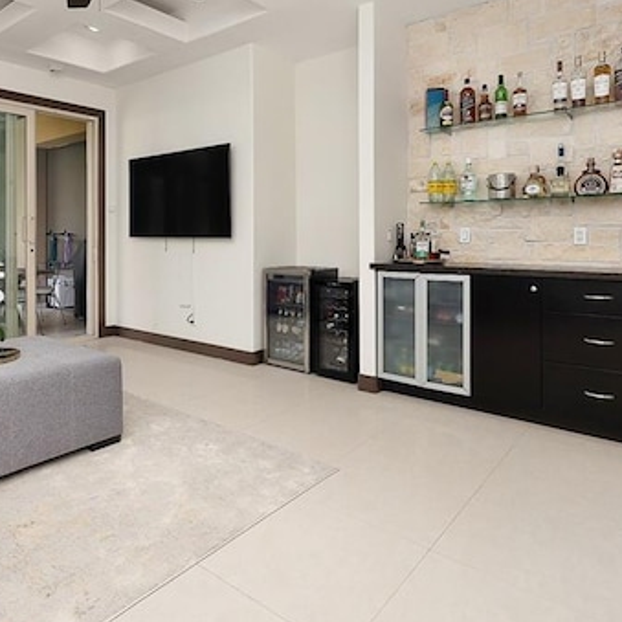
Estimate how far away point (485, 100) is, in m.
3.75
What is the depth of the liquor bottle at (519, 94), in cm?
358.6
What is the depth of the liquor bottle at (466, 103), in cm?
380.5
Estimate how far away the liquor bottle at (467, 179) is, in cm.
384.0
